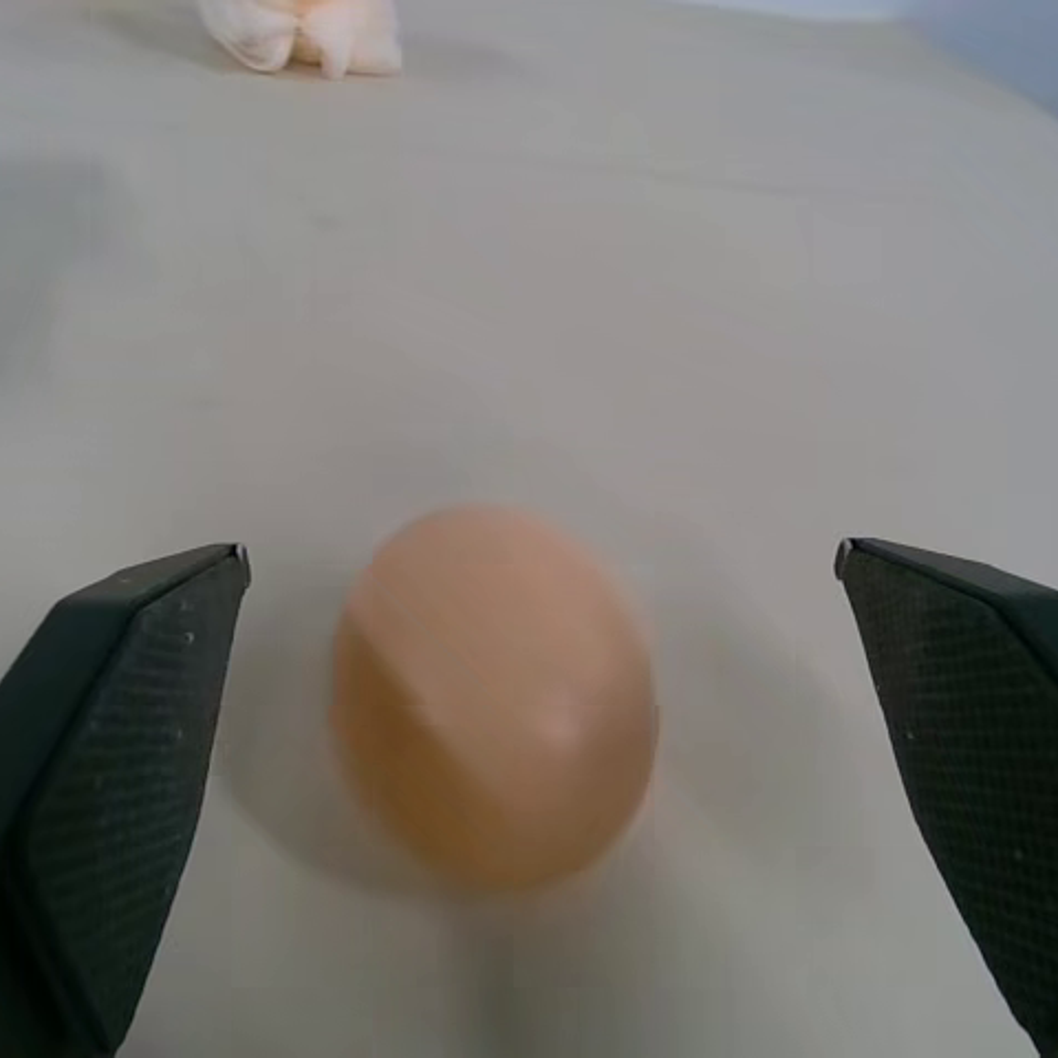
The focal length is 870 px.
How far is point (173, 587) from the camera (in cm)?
8.2
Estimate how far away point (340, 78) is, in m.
0.340
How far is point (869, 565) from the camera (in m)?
0.097
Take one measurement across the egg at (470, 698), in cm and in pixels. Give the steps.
Physical size: about 4.2 cm
Edges: (333, 698), (655, 698)
Apparent size = 655 - 333 = 322 px
